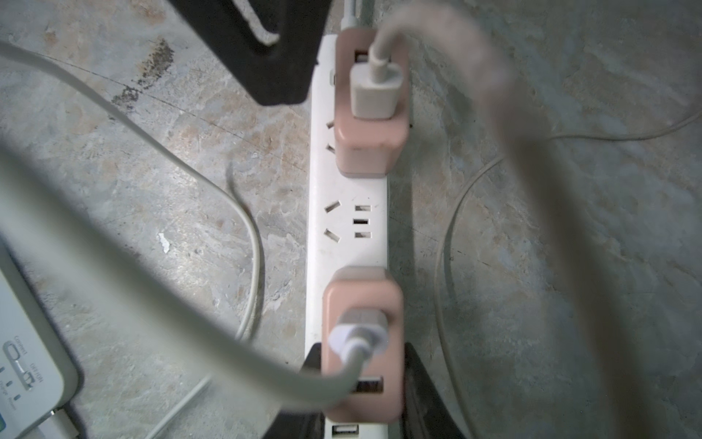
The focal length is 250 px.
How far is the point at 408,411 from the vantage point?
0.071 meters

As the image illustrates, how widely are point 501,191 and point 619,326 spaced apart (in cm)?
10.3

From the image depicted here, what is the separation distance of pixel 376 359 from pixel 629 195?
0.625ft

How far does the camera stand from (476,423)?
0.463 ft

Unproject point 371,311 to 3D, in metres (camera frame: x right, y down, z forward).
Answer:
(0.005, 0.028, 0.078)

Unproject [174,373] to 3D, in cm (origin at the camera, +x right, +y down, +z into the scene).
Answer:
(-10.4, 8.2, 13.9)

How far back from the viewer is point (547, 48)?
0.161 meters

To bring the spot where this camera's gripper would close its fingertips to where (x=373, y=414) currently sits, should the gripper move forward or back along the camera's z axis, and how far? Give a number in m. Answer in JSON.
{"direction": "back", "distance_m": 0.021}

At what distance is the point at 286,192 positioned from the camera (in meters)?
0.149

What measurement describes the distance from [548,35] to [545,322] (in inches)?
6.74

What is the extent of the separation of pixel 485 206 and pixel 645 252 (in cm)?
10.3

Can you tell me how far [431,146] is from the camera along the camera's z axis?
0.503ft

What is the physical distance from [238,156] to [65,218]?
0.128 metres

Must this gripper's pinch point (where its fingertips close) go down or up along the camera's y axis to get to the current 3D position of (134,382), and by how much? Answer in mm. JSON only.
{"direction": "down", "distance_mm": 36}

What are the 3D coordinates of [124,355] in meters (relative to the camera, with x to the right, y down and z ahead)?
(-0.132, 0.073, 0.139)

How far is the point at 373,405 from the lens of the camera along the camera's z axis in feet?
0.244

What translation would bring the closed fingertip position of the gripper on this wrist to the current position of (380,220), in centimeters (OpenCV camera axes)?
(1.0, -4.9, 1.7)

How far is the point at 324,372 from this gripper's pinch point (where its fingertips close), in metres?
0.022

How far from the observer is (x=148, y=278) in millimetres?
27

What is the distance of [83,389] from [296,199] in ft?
0.504

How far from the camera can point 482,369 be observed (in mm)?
143

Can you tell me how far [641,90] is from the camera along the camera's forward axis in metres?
0.161
